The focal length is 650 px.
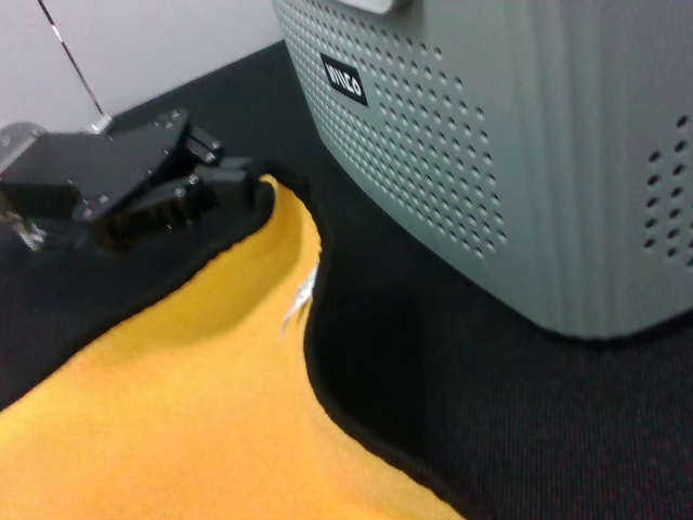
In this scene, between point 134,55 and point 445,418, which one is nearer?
point 445,418

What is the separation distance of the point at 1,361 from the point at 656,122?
1.307 feet

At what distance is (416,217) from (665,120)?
0.535 ft

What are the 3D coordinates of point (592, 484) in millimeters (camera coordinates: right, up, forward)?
(92, -85, 253)

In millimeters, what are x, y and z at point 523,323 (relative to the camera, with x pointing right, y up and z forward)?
(85, -31, 328)

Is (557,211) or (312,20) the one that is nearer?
(557,211)

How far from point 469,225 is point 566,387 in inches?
3.41

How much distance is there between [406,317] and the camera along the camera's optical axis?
352 millimetres

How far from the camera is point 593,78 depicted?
0.705ft

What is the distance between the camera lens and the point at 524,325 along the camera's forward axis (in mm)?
327

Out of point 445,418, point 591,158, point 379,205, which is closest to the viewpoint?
point 591,158

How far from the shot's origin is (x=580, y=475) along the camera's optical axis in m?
0.257

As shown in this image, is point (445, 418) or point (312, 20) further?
point (312, 20)

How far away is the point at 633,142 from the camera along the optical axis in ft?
0.767

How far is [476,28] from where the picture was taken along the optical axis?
23.2cm

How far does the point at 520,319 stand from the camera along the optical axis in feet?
1.085

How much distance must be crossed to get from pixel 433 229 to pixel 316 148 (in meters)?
0.210

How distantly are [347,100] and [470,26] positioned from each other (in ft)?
0.515

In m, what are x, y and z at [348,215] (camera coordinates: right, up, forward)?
(-0.004, 0.032, 0.449)

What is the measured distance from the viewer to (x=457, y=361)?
12.55 inches

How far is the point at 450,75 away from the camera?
0.861ft

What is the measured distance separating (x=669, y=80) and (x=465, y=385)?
0.155 m

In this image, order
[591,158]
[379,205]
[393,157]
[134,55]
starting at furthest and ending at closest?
[134,55]
[379,205]
[393,157]
[591,158]
